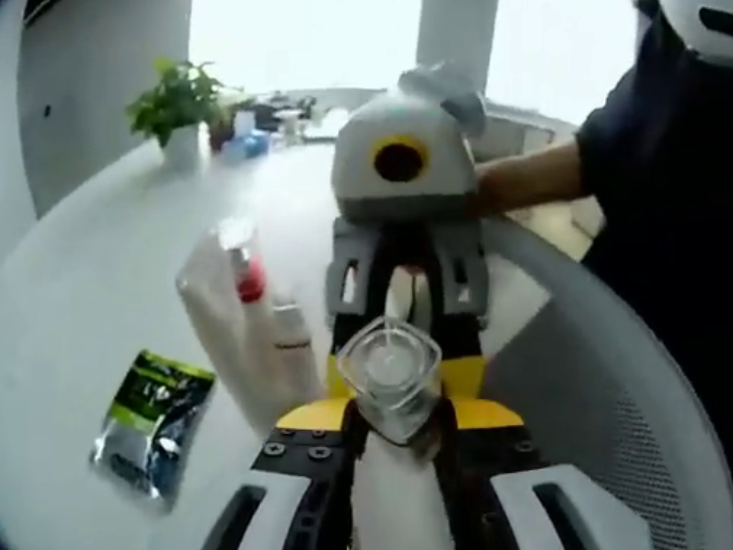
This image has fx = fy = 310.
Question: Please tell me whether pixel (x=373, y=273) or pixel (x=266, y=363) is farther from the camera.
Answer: pixel (x=266, y=363)

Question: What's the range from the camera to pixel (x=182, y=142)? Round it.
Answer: around 77 cm

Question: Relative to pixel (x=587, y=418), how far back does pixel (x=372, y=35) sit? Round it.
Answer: around 154 cm

